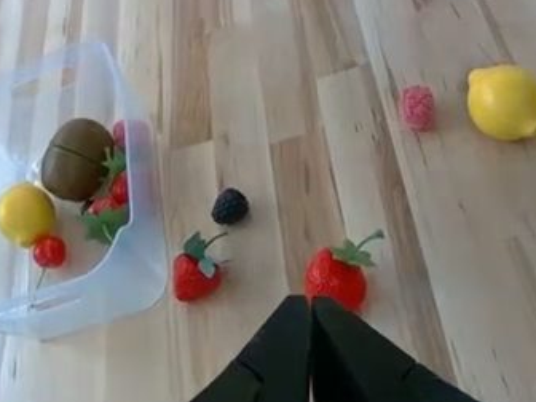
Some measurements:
- If a strip of tape covers one side edge of the picture far enough to hide the pink berry near column 417, row 106 but not the dark berry near column 232, row 206, which edge is it on: right or left?
- right
- In a list sorted by decreasing x-coordinate, would an object exactly at the image centre come after or before the yellow lemon?
- before
- Which way, right or left in the camera's view, would the pink berry near column 417, row 106 move if kicked on the side turned toward the yellow lemon?
- right
- If I tell you to grab whichever is farther right in the image, which do you take, the brown kiwi or the dark berry near column 232, row 206?
- the dark berry
- Seen from the wrist camera, if the arm fetches the brown kiwi and brings it back to the gripper's starting point, is the trip back a move to the left?
- no
